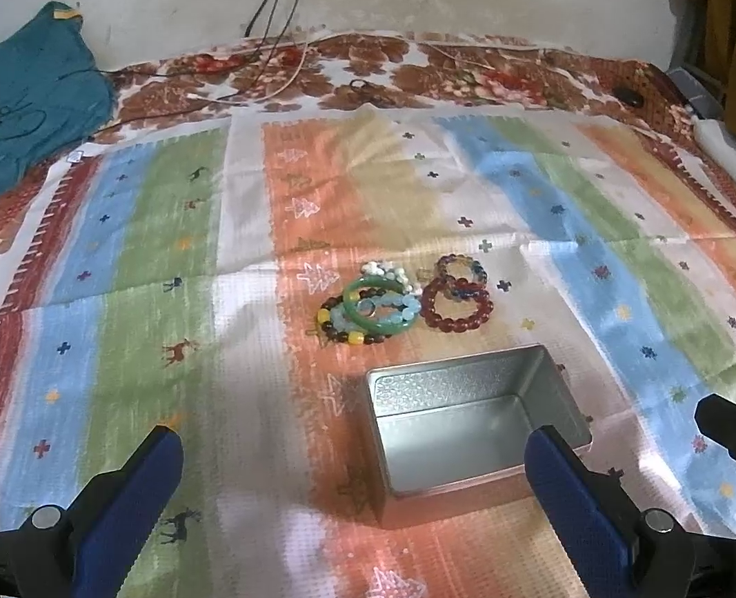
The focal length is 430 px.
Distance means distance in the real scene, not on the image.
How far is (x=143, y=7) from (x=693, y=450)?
1.319 m

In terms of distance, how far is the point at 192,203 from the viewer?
0.511 m

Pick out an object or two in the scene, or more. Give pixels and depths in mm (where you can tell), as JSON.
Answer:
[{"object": "bracelets", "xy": [401, 304]}, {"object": "open tin box", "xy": [474, 421], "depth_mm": 323}]

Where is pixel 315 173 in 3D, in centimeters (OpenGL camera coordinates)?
(-7.2, 17.6, -57.2)

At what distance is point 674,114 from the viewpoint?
884 mm

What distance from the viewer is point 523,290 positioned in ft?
1.408

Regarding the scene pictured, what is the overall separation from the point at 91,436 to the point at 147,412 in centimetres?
5.7

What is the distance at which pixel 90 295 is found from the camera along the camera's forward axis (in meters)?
0.394

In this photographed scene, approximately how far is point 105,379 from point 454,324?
33.0 cm

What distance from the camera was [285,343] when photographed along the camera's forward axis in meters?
0.368

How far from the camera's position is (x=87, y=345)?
0.349m

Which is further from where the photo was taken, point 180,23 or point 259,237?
point 180,23

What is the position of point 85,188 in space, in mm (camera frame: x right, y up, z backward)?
(-444, 180, -547)

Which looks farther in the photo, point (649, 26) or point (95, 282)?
point (649, 26)

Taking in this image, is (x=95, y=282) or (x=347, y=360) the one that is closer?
(x=347, y=360)

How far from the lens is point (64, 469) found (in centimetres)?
25.8

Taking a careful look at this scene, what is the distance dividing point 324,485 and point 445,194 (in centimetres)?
40.0

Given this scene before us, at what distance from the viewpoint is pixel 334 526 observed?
255mm
